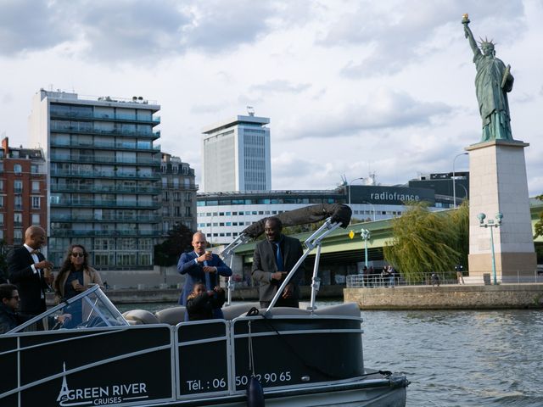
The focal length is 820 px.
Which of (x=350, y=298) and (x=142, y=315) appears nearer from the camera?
(x=142, y=315)

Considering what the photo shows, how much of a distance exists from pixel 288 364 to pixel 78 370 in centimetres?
239

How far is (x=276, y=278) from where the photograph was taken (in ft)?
32.0

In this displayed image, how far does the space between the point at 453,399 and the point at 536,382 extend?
8.16ft

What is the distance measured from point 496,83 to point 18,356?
4210 centimetres

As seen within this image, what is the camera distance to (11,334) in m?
7.93

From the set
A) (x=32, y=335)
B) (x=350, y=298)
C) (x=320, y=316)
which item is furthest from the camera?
(x=350, y=298)

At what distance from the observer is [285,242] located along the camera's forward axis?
33.6 feet

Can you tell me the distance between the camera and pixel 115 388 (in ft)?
27.5

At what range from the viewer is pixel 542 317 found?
33.7 m

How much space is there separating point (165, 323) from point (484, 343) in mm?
16000

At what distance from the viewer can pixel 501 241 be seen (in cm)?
4547

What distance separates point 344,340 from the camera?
9953mm

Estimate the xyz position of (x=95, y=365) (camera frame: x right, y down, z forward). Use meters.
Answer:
(-1.77, 1.64, 8.30)

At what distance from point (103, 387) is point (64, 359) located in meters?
0.48

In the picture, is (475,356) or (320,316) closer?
(320,316)

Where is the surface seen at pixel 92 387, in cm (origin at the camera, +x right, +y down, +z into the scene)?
(-180, 186, 829)

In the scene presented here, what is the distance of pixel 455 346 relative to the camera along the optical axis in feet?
74.5

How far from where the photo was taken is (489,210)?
150ft

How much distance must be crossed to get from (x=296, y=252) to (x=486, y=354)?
11.8 meters

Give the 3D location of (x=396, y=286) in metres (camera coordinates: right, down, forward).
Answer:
(7.30, 4.83, 48.06)

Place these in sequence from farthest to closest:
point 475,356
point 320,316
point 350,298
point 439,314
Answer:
point 350,298
point 439,314
point 475,356
point 320,316

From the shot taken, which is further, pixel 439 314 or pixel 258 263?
pixel 439 314
